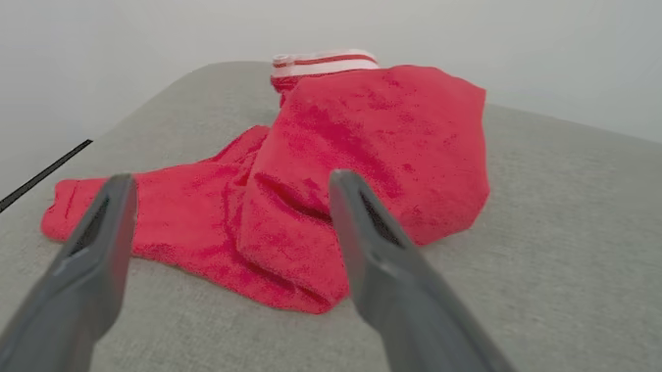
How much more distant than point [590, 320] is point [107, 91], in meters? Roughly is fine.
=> 0.55
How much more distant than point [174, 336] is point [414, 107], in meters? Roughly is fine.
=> 0.04
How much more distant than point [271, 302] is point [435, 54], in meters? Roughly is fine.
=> 0.37
